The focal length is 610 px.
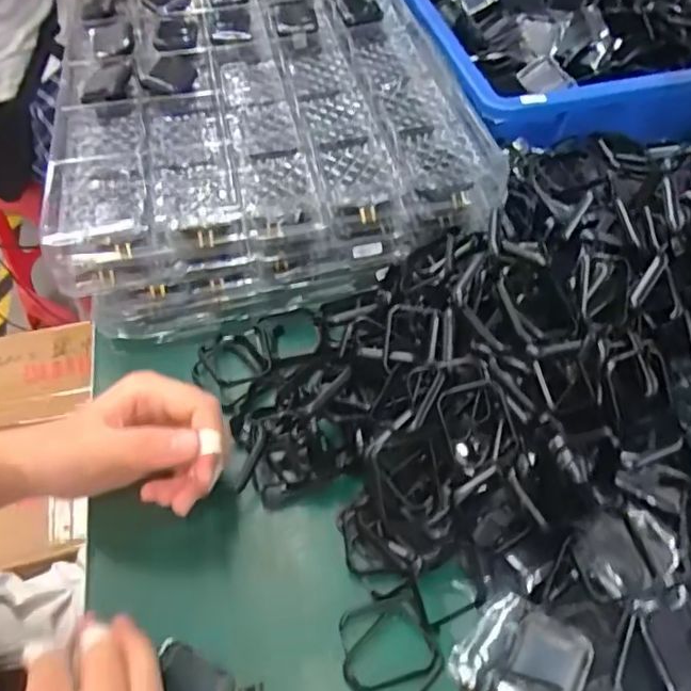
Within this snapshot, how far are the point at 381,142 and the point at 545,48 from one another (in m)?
0.202

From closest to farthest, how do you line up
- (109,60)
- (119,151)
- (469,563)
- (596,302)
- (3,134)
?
(469,563) < (596,302) < (119,151) < (109,60) < (3,134)

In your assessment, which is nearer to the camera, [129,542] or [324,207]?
[129,542]

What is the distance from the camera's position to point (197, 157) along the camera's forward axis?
0.423 m

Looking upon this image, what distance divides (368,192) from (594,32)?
27.6 cm

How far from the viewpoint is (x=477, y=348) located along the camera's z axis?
352 mm

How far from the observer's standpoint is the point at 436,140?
17.21 inches

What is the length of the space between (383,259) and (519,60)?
24.5 cm

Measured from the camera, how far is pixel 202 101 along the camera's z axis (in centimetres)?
46.8

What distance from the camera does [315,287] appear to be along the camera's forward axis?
16.94 inches

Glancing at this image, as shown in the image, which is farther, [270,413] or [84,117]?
[84,117]

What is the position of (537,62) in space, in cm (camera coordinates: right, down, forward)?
(16.4, -24.2, 51.2)

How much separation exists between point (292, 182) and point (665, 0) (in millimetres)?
390

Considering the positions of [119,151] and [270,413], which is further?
[119,151]

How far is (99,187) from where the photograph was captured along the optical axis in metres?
0.415

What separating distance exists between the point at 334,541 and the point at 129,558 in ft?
0.389

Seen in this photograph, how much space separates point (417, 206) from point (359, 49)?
7.95 inches

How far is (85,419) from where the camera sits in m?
0.320

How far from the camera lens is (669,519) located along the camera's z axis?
33.1cm

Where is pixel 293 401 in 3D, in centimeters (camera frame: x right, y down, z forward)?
(-3.3, 3.4, 38.5)

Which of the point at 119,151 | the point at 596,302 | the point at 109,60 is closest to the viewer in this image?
the point at 596,302

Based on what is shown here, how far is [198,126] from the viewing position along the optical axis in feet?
1.520

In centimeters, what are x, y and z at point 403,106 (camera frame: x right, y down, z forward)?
(4.5, -18.8, 47.0)
